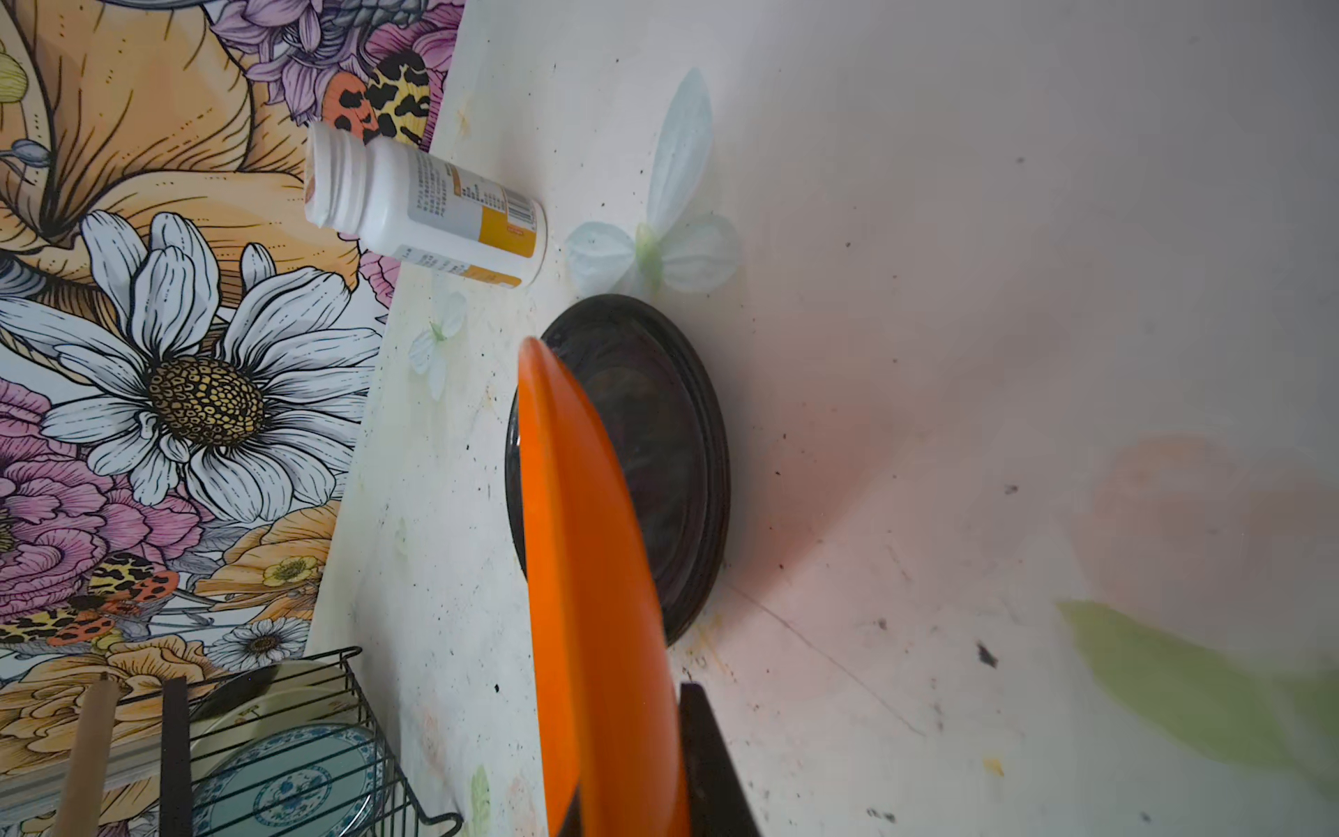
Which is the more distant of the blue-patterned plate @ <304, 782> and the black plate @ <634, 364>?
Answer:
the blue-patterned plate
